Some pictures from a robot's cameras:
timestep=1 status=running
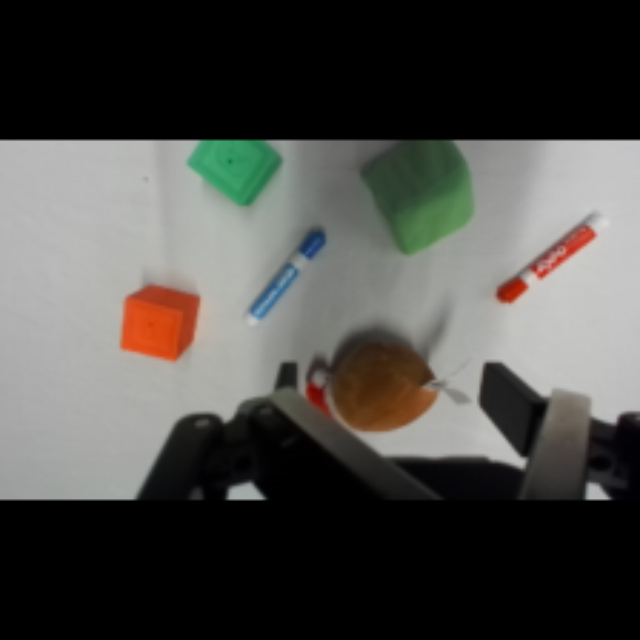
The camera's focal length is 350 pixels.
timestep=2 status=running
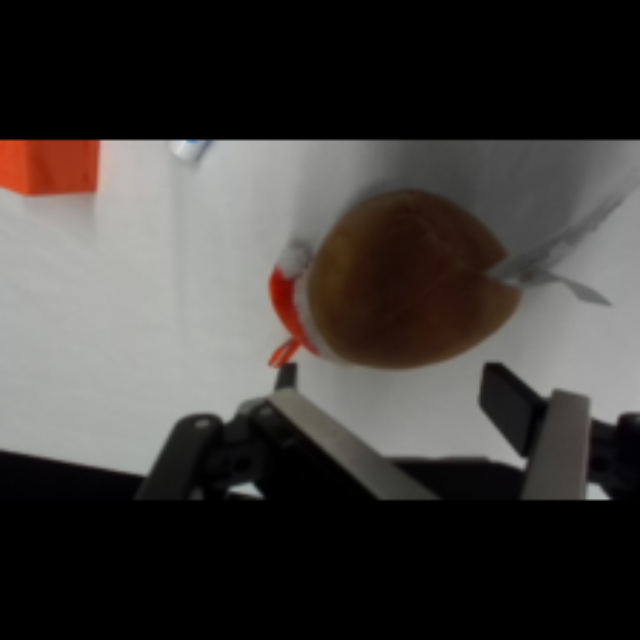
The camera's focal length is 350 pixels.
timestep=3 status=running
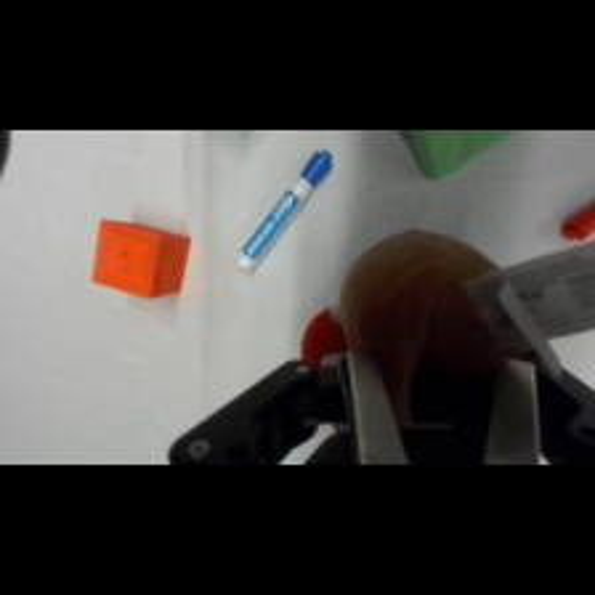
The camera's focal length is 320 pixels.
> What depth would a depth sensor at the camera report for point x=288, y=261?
roughly 11.9 inches
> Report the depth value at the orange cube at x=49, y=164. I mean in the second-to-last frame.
roughly 7.8 inches
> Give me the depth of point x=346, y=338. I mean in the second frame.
roughly 6.6 inches
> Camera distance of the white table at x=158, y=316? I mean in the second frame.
roughly 10.5 inches
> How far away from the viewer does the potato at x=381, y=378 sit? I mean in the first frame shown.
roughly 13.1 inches
